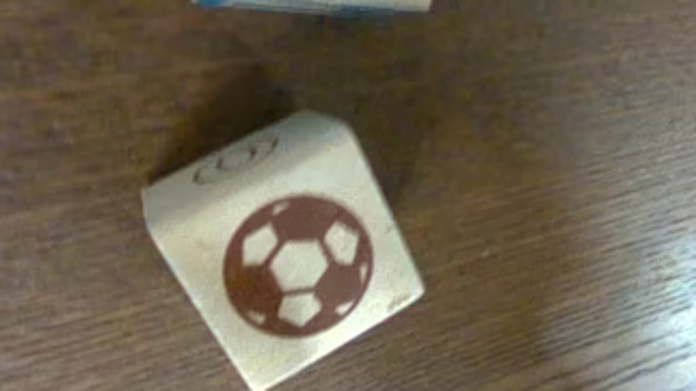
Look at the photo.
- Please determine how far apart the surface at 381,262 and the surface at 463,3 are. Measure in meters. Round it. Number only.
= 0.06
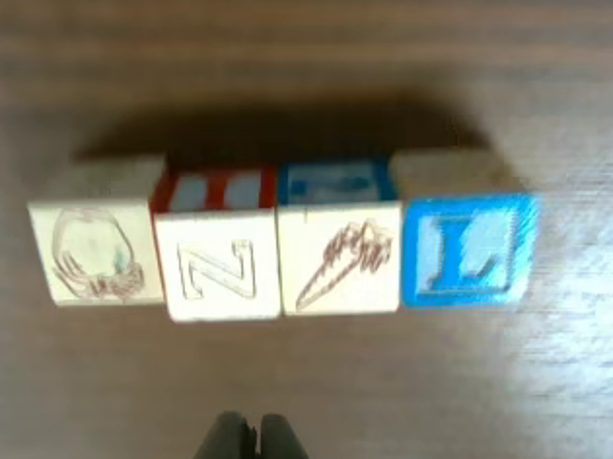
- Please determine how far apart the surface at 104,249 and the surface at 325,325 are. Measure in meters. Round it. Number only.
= 0.08
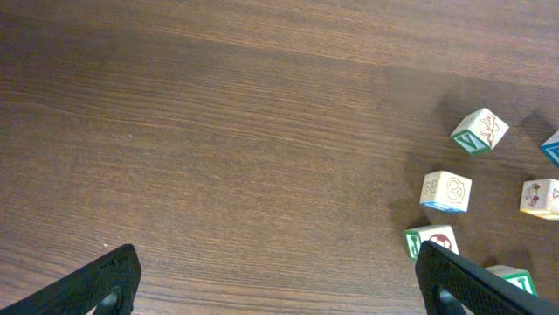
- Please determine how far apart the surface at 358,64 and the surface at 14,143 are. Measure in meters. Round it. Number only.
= 0.37
